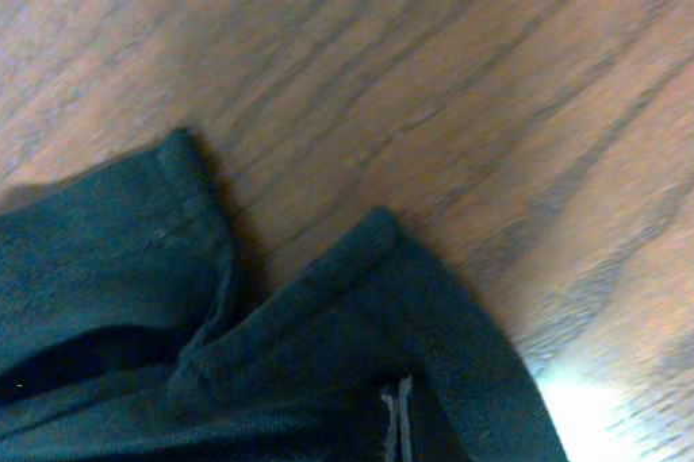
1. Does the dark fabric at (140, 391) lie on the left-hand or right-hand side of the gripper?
left
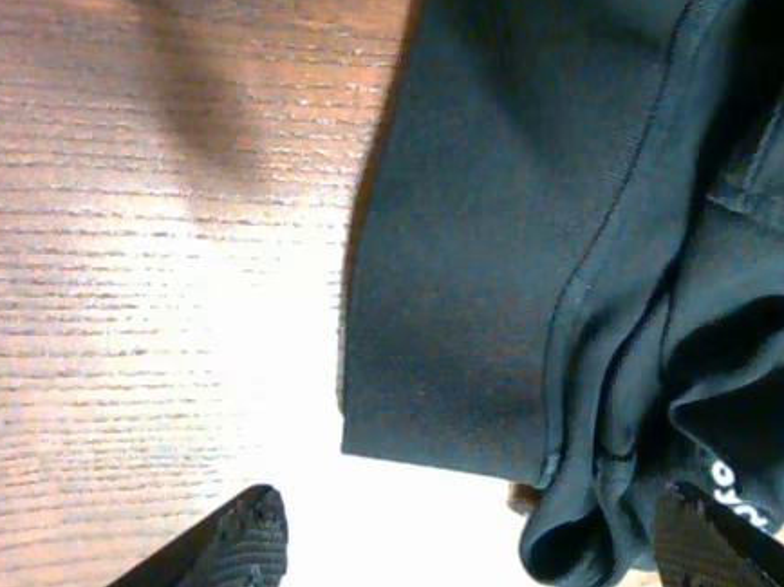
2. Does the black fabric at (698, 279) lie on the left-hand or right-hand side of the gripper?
right
